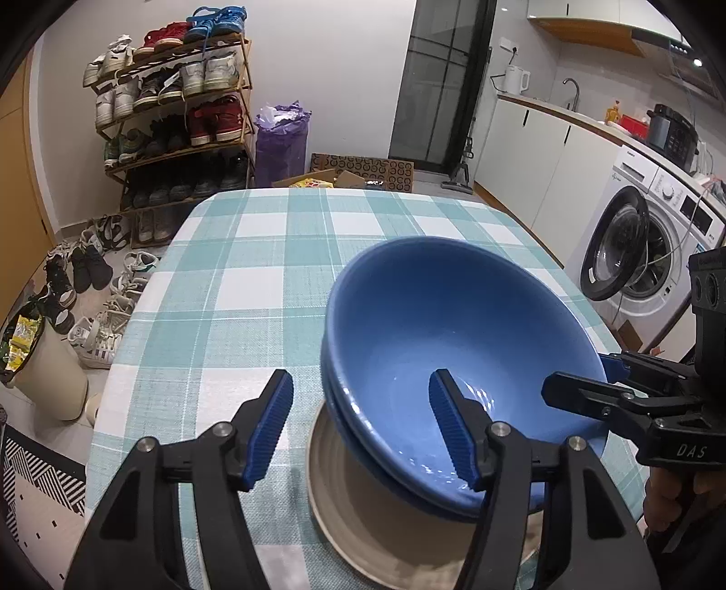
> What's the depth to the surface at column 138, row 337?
22.3 cm
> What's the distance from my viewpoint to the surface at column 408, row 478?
7.2 cm
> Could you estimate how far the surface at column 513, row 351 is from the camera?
18.2 cm
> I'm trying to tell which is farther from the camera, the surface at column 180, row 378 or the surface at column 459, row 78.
the surface at column 459, row 78
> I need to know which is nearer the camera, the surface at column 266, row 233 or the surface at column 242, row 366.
the surface at column 242, row 366
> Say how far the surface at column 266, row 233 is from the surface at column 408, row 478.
38.7 cm
